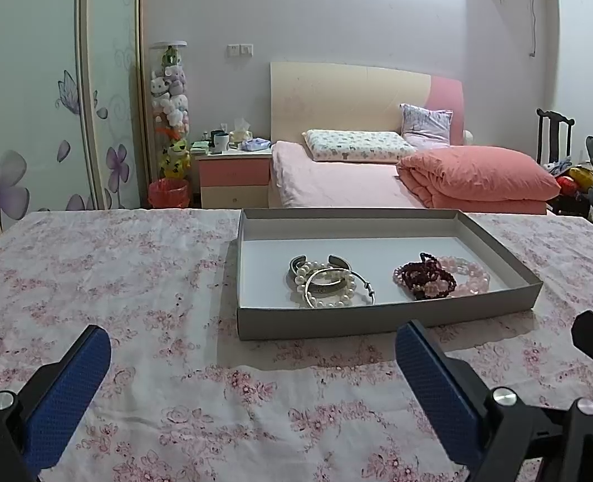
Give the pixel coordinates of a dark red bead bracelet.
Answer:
(424,275)

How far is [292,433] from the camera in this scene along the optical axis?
202 millimetres

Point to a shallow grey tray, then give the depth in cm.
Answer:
(382, 317), 28.3 cm

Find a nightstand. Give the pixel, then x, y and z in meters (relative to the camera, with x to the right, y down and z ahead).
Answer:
(234, 177), at (-0.379, -0.395, 2.078)

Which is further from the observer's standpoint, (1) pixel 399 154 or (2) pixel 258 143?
(2) pixel 258 143

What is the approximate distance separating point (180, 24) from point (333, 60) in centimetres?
107.8

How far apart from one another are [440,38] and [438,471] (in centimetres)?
276.3

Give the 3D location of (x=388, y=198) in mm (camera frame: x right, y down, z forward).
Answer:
(416, -187, 1500)

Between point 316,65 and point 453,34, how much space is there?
1.179m

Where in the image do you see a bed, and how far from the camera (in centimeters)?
[394, 177], 177.1 centimeters

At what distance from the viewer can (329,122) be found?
225.6 cm

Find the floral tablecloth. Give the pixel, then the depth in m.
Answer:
(142, 288), 0.331 m

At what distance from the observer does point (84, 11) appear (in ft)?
3.474

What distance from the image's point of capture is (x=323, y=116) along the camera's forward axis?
2.233m

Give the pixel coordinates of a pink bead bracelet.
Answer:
(469, 270)

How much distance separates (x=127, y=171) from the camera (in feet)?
6.134

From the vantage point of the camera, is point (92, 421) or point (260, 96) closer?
point (92, 421)

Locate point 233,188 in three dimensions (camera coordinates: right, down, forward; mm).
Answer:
(-391, -330, 2107)

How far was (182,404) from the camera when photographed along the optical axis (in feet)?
0.698

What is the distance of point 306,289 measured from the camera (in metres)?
0.328

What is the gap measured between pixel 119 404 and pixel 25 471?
0.653 feet

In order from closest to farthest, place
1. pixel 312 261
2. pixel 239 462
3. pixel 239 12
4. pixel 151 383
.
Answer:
pixel 239 462
pixel 151 383
pixel 312 261
pixel 239 12

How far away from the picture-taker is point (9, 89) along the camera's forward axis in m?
0.730
